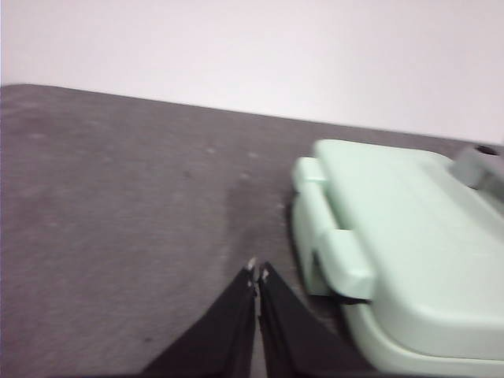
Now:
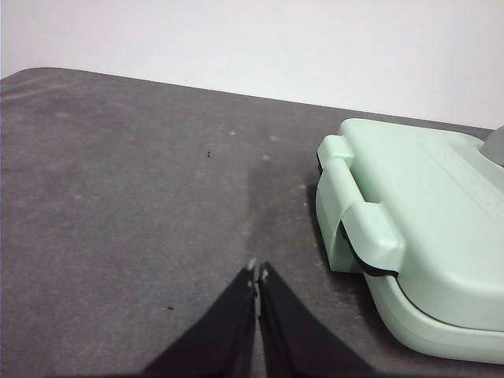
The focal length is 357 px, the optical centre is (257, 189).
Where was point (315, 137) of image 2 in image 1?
[293, 153]
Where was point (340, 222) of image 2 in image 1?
[315, 248]
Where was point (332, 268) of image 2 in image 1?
[309, 292]
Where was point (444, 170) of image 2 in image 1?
[413, 193]
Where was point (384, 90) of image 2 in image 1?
[359, 104]
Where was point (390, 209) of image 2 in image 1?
[361, 237]
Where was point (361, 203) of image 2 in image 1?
[333, 230]
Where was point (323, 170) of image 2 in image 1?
[298, 193]
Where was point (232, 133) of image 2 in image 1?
[211, 151]
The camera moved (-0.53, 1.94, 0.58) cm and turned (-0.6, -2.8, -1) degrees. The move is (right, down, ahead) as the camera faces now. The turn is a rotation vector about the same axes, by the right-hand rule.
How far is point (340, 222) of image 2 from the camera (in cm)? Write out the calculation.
Same point in image 1: (315, 248)
Lens distortion: small
With the camera's turn undone = (315, 248) rotated by (0.6, 2.8, 1) degrees = (332, 246)
Disparity in y = 246 - 222 = 24 px
Pixels from centre = 246 - 189 = 57 px
Depth = (focal length * move down - pixels from centre * move ahead) / disparity = (357 * 1.94 - 57 * 0.58) / 24 = (692.58 - 33.06) / 24 = 659.52 / 24 = 27.5 cm
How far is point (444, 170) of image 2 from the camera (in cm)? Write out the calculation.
Same point in image 1: (413, 193)
Lens distortion: small
With the camera's turn undone = (413, 193) rotated by (0.6, 2.8, 1) degrees = (434, 192)
Disparity in y = 192 - 170 = 22 px
Pixels from centre = 192 - 189 = 3 px
Depth = (focal length * move down - pixels from centre * move ahead) / disparity = (357 * 1.94 - 3 * 0.58) / 22 = (692.58 - 1.74) / 22 = 690.84 / 22 = 31.4 cm
